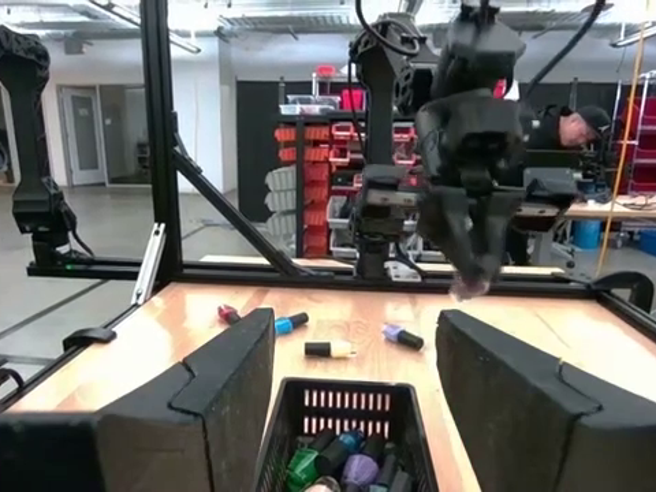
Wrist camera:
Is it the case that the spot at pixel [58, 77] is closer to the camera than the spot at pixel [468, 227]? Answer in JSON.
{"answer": false}
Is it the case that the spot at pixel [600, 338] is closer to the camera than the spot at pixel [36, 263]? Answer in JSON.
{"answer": true}
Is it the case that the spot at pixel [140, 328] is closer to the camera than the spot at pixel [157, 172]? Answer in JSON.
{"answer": true}
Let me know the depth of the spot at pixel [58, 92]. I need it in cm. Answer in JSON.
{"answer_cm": 495.8}
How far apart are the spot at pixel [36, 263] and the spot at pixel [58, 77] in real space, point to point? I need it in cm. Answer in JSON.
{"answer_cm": 522.2}
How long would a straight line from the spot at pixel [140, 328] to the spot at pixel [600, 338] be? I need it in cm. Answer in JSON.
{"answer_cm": 62.9}
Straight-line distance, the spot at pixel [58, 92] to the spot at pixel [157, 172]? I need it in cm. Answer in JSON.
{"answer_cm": 534.2}
